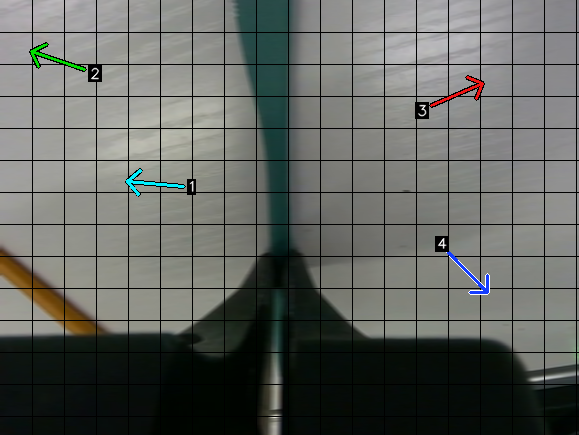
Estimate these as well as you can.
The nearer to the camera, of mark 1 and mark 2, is mark 2.
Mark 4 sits 16 centimeters from the camera.
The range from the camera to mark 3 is 11 centimeters.
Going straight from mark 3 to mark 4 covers 9 centimeters.
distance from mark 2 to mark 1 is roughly 5 centimeters
